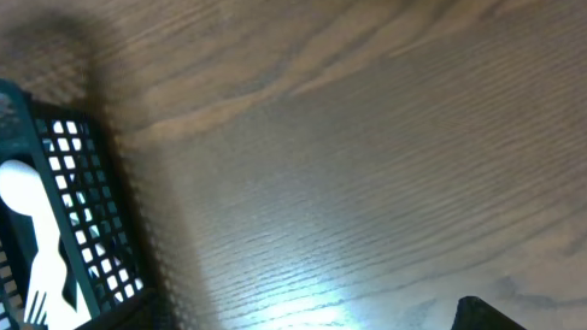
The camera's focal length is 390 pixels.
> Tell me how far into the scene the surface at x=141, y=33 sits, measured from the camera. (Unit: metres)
0.307 metres
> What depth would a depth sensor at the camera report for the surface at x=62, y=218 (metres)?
0.236 metres
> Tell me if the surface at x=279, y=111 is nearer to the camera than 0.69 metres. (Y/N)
Y
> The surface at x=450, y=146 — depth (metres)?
0.278 metres
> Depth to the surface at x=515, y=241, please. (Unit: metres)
0.276 metres
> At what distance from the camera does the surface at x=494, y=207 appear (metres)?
0.276 metres
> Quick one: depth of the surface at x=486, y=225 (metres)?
0.278 metres
